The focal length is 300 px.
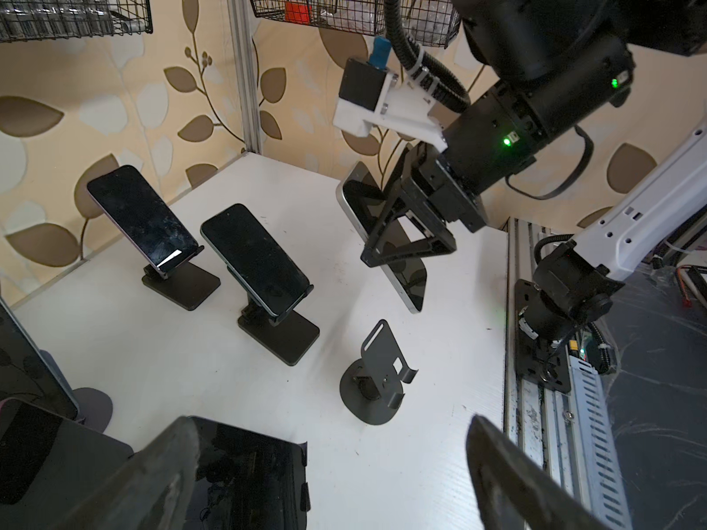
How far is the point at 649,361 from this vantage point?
0.498 metres

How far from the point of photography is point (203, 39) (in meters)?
0.622

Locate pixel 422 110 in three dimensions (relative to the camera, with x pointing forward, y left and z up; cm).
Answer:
(22.6, -5.1, 10.9)

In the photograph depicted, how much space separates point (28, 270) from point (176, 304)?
0.249m

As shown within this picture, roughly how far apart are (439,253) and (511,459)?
17.4 centimetres

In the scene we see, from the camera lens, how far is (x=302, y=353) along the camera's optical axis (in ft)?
1.394

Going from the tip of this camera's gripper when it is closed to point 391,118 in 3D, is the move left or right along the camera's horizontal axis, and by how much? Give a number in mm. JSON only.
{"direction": "right", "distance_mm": 35}

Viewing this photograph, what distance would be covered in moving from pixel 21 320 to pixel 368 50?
0.774m

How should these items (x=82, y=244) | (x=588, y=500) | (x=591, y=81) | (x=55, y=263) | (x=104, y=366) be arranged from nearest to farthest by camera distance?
(x=591, y=81), (x=588, y=500), (x=104, y=366), (x=55, y=263), (x=82, y=244)

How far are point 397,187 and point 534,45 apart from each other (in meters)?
0.102

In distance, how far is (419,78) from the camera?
21.7cm

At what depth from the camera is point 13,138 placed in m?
0.384

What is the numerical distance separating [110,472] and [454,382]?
1.313 feet

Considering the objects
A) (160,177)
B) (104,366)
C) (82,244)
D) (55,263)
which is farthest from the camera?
(160,177)

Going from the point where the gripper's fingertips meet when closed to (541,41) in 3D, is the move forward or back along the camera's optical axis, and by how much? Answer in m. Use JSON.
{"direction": "forward", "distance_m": 0.066}

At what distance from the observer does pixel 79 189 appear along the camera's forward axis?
48.1 cm

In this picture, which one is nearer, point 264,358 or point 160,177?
point 264,358

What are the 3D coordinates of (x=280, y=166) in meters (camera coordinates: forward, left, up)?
(0.789, 0.199, 0.249)

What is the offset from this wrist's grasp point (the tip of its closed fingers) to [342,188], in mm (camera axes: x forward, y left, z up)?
(159, 3, 112)

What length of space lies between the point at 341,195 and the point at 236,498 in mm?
241

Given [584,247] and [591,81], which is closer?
[591,81]

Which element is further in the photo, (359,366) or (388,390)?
(359,366)

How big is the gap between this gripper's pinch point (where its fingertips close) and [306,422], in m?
0.311

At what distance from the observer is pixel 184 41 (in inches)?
22.85

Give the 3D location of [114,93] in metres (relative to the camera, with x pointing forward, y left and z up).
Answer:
(0.489, 0.420, 0.281)

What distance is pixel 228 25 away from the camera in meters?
0.673

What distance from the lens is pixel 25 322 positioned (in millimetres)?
404
